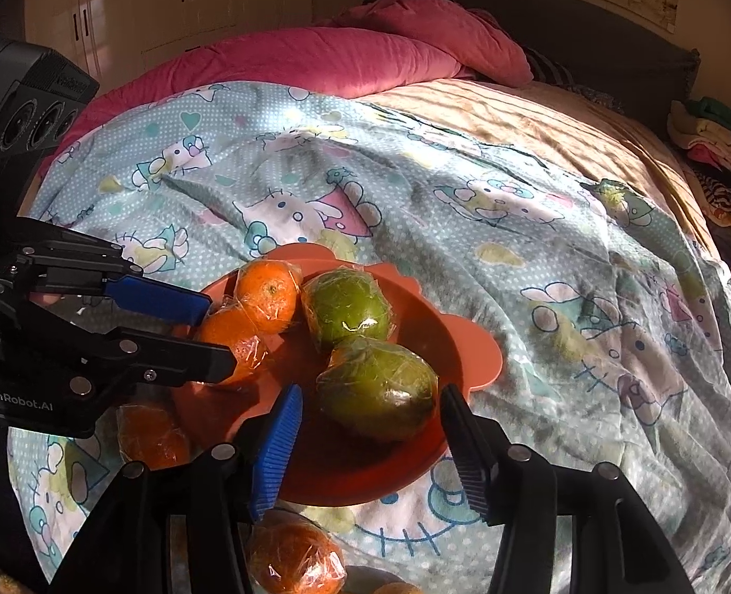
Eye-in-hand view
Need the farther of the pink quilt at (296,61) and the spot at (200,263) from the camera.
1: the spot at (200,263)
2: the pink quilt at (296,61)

2

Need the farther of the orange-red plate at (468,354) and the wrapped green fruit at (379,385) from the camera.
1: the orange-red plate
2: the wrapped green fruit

1

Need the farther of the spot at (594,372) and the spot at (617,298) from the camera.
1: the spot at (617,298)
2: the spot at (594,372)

1

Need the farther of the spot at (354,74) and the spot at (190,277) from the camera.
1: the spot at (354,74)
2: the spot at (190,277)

1

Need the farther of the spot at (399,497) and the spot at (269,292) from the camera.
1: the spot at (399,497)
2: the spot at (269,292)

2

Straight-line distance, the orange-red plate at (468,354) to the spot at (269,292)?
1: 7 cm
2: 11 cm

2

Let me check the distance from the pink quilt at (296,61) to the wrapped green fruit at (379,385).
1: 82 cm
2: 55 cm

2

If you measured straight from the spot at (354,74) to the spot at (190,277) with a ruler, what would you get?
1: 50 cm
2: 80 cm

1

